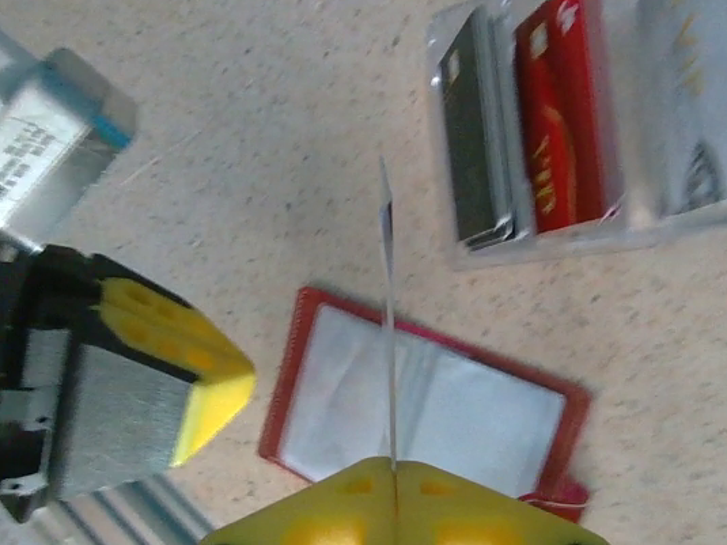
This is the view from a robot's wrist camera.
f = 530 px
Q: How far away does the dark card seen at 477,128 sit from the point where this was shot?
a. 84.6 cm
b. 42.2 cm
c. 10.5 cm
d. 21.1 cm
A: d
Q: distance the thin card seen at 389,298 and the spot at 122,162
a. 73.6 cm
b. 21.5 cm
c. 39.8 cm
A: b
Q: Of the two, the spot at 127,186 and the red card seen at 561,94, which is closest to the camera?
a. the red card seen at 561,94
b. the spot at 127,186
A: a
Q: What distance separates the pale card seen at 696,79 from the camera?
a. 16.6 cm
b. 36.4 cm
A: a
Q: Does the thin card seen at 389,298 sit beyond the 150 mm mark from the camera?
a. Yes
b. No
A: a
